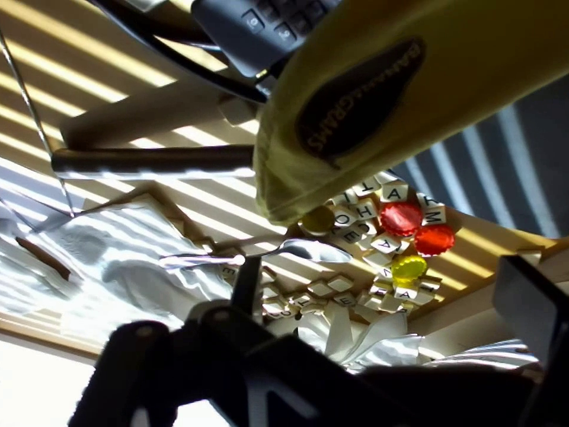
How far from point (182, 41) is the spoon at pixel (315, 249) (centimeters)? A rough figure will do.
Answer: 19 cm
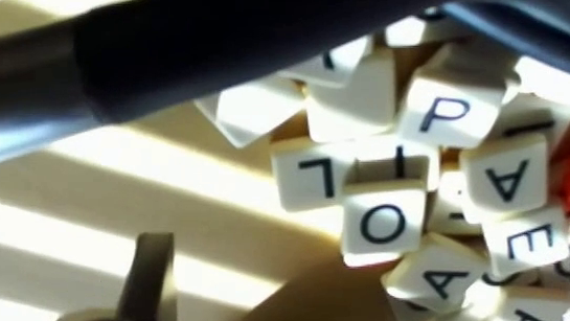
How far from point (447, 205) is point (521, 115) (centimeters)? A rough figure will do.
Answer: 3 cm
